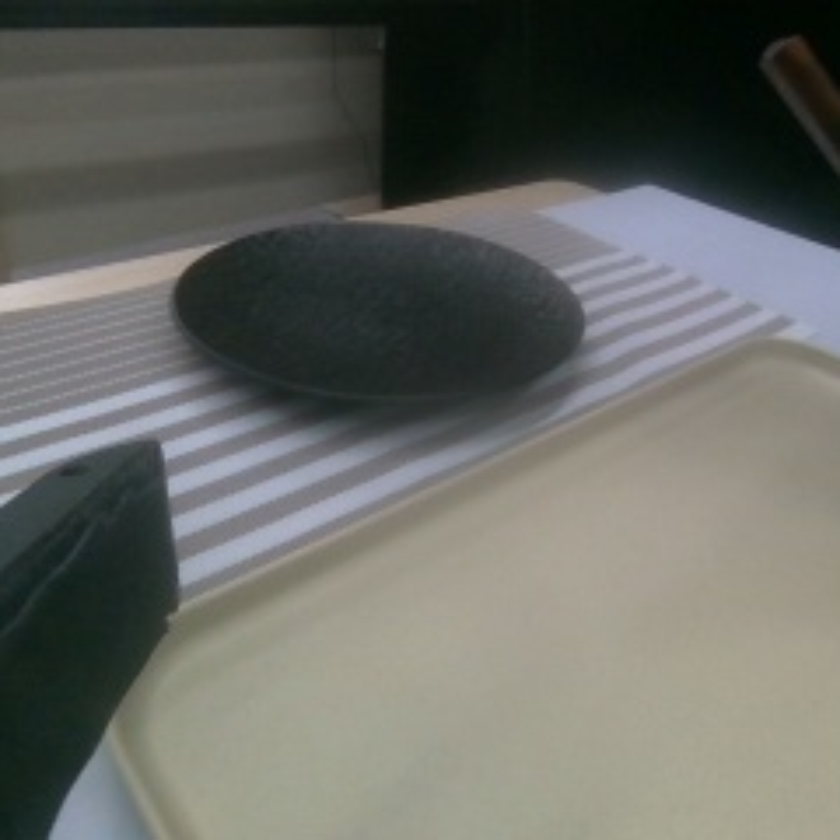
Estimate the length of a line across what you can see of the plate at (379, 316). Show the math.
Real span ≈ 20.2 cm
Edge pixels: (172, 302), (581, 321)
Span in pixels = √((581 - 172)² + (321 - 302)²) = 409 px
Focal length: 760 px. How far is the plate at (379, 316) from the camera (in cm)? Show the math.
Distance from the camera = focal length · real span / span in pixels = 760 · 20.2 / 409 = 37.5 cm
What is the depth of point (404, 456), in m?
0.314
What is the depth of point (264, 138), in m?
1.586
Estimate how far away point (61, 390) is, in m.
0.333
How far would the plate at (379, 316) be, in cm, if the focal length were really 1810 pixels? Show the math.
Distance from the camera = focal length · real span / span in pixels = 1810 · 20.2 / 409 = 89.4 cm
